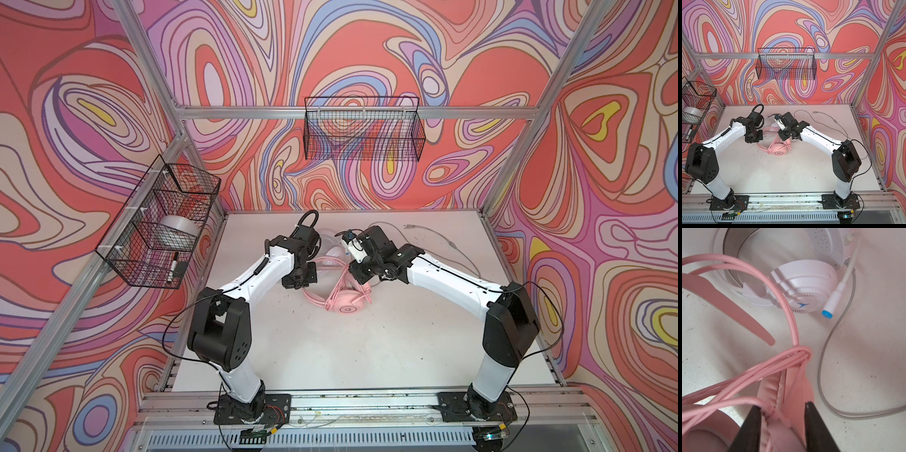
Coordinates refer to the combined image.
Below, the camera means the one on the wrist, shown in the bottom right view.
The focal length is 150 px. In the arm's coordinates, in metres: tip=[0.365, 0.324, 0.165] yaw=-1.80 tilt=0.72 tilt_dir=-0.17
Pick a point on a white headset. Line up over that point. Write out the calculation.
White headset: pixel (805, 281)
Going straight down, the gripper lands at: (781, 410)
Gap right in the picture ≈ 0.023 m
Gap up in the picture ≈ 0.111 m
Picture right, in the arm's axes = (cos(yaw), sin(yaw)) = (cos(-1.80), sin(-1.80)) = (-0.227, -0.974)
Picture up, in the arm's axes = (-sin(yaw), cos(yaw)) = (0.974, -0.227)
Move = gap right × picture right + gap up × picture up = 0.023 × (-0.227, -0.974) + 0.111 × (0.974, -0.227) = (0.103, -0.048) m
New position = tip + move = (0.365, 0.324) + (0.103, -0.048) = (0.468, 0.276) m
Length of the move = √(0.103² + (-0.048)²) = 0.114 m
Lined up already (within 0.02 m)? 0.114 ≥ 0.02, so no
